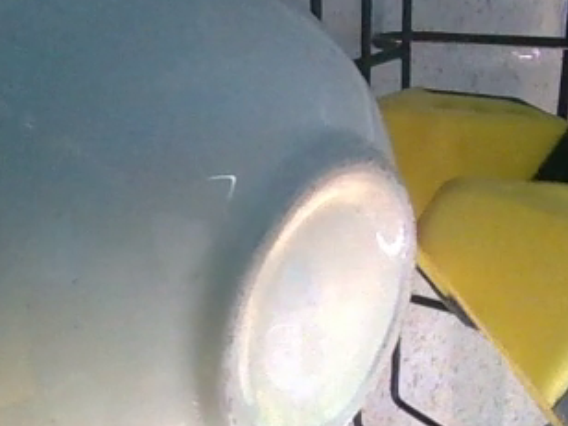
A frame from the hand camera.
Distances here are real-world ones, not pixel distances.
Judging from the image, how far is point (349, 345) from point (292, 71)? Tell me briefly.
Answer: Just about 4.4 cm.
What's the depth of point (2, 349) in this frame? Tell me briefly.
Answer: The camera is 9.0 cm from point (2, 349).
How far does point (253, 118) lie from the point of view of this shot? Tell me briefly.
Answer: I'd say 9.8 cm.
